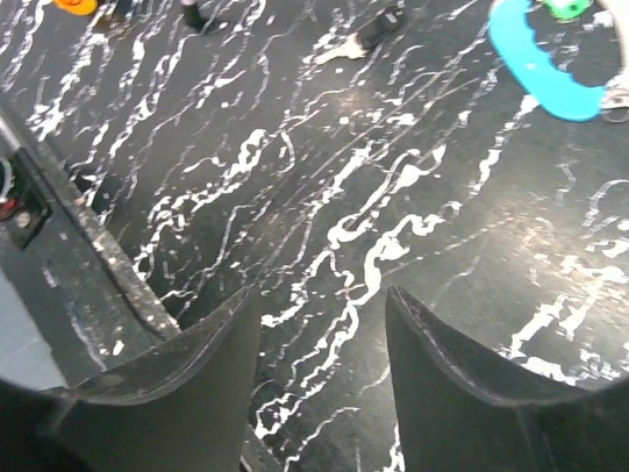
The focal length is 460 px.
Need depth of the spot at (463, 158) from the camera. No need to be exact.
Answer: Around 0.35 metres
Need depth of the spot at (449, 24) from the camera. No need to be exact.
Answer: Around 0.37 metres
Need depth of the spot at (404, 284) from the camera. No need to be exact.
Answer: Around 0.36 metres
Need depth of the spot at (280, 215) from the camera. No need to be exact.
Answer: Around 0.42 metres
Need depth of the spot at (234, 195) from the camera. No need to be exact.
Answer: Around 0.45 metres
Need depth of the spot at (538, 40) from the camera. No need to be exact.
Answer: Around 0.34 metres
